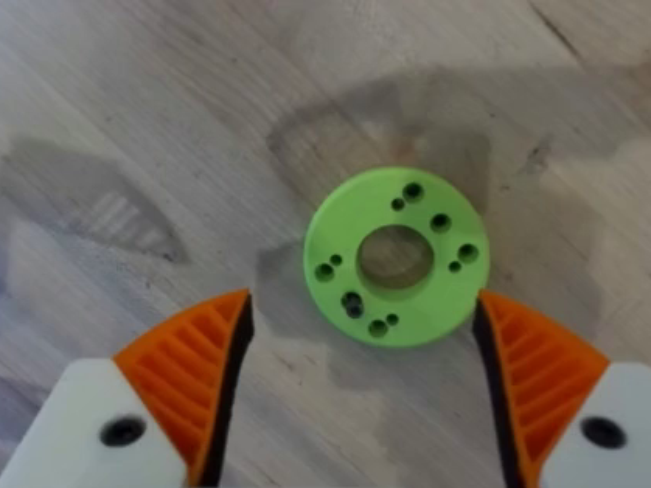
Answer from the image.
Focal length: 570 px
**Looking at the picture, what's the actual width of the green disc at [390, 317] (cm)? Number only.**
8.8

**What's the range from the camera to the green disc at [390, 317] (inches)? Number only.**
11.4

